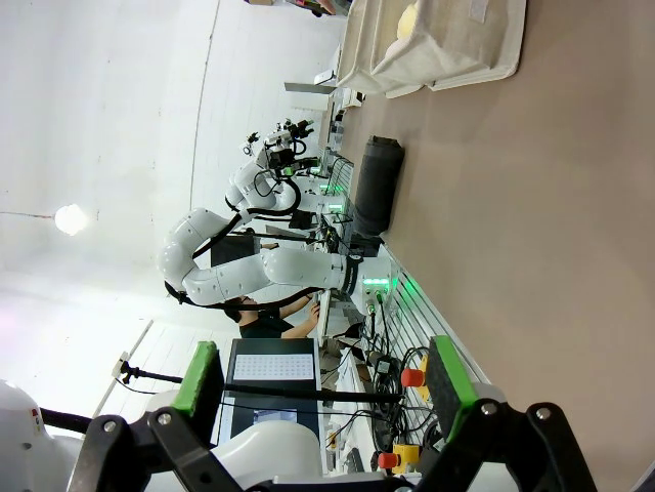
Q: Let me check the distance from the spot at 565,373 to the spot at 162,182. (Unit: centimetres)
A: 477.3cm
Q: what is distance of the spot at 146,30 to the camera
(Unit: centimetres)
A: 357.8cm
Q: Estimate the true distance between the spot at 146,30 and the spot at 432,234. (Unit: centimetres)
A: 468.6cm
Q: How far away does the spot at 259,272 sit from the point where this was shot? (Unit: centimetres)
A: 108.4cm
